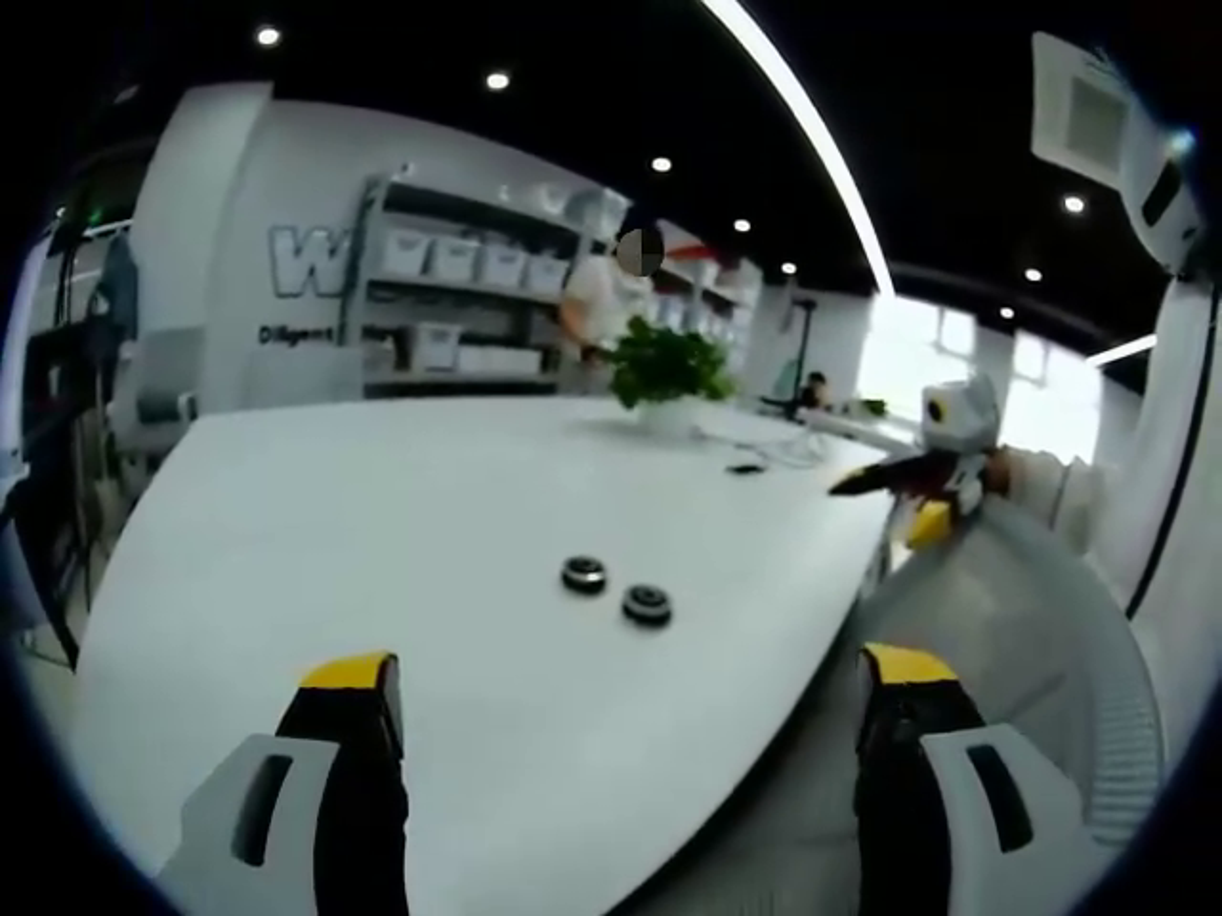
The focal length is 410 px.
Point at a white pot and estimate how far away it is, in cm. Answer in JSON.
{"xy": [663, 418], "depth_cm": 102.9}
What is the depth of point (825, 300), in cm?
474.3
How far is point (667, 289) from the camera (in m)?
3.657
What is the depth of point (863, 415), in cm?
375.6
